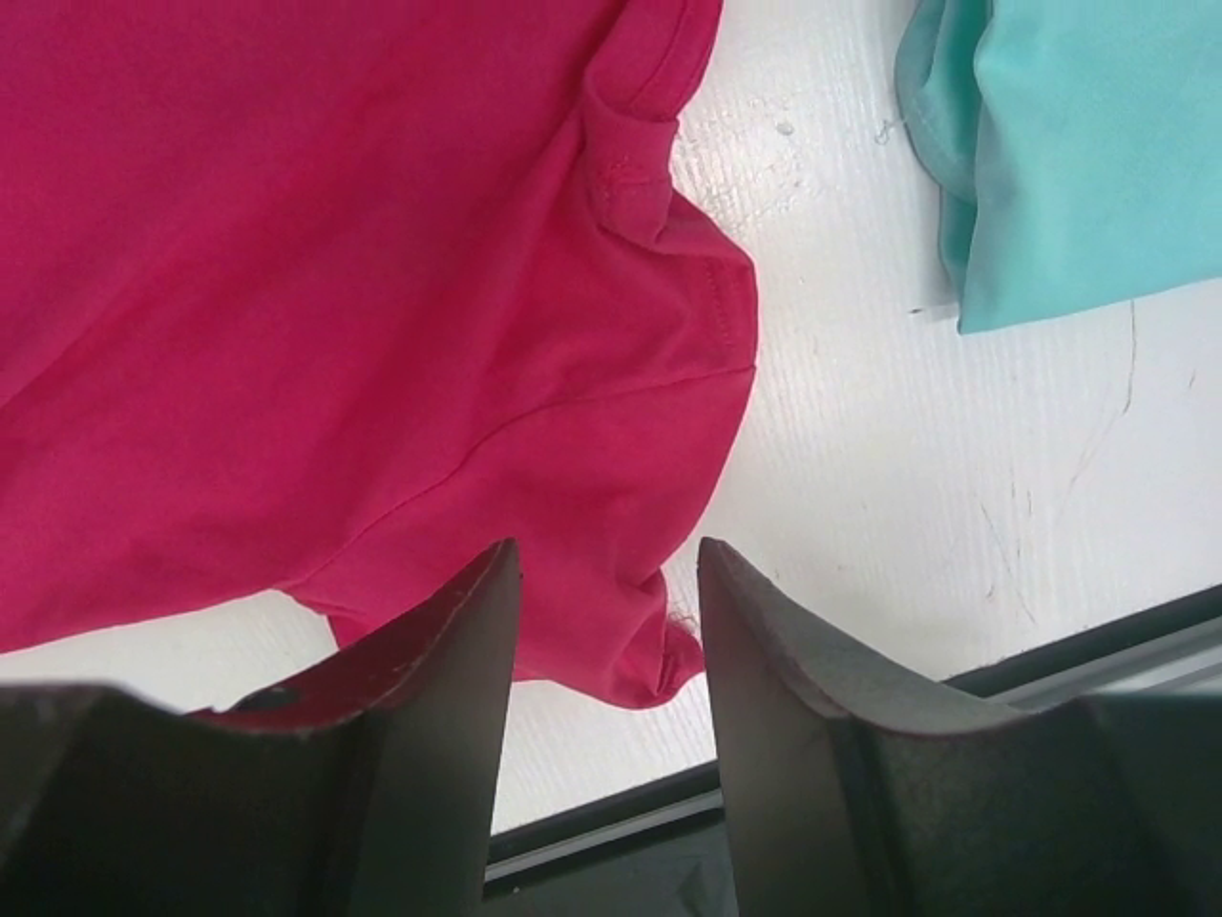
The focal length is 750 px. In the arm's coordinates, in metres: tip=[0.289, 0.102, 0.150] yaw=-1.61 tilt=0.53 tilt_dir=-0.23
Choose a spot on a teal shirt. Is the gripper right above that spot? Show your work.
Teal shirt: at (1089, 153)
Spot straight below the gripper: (572, 392)
Error right in the image ~ 0.161 m
Error up in the image ~ 0.078 m
Image right, in the arm's axes = (cos(yaw), sin(yaw)) = (cos(-1.61), sin(-1.61)) = (-0.039, -0.999)
Image up, in the arm's axes = (-sin(yaw), cos(yaw)) = (0.999, -0.039)
Move = error right * image right + error up * image up = 0.161 * (-0.039, -0.999) + 0.078 * (0.999, -0.039) = (0.072, -0.164) m
Target = tip + move = (0.289, 0.102) + (0.072, -0.164) = (0.361, -0.062) m
Distance to move = sqrt(0.072**2 + (-0.164)**2) = 0.179 m
Lined up (within 0.02 m)? 0.179 >= 0.02, so no
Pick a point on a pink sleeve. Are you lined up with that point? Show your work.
Pink sleeve: at (652, 381)
Spot straight below the gripper: (572, 392)
Error right in the image ~ 0.028 m
Error up in the image ~ 0.005 m
Image right, in the arm's axes = (cos(yaw), sin(yaw)) = (cos(-1.61), sin(-1.61)) = (-0.039, -0.999)
Image up, in the arm's axes = (-sin(yaw), cos(yaw)) = (0.999, -0.039)
Move = error right * image right + error up * image up = 0.028 * (-0.039, -0.999) + 0.005 * (0.999, -0.039) = (0.004, -0.028) m
Target = tip + move = (0.289, 0.102) + (0.004, -0.028) = (0.293, 0.074) m
Distance to move = sqrt(0.004**2 + (-0.028)**2) = 0.028 m
Lined up (within 0.02 m)? 0.028 >= 0.02, so no
